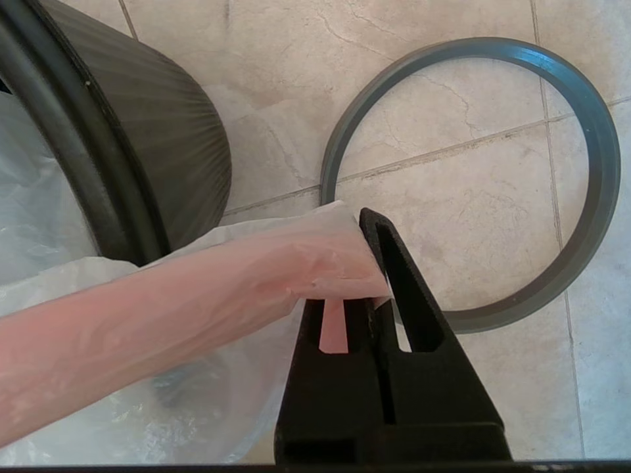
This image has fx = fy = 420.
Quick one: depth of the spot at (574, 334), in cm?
around 41.0 cm
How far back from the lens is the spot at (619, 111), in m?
around 0.338 m
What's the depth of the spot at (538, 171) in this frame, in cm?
around 35.7 cm
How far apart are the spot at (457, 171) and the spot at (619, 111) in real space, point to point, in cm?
around 13.9 cm
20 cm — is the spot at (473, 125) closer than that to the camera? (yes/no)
no
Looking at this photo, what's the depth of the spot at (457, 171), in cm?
around 35.4 cm
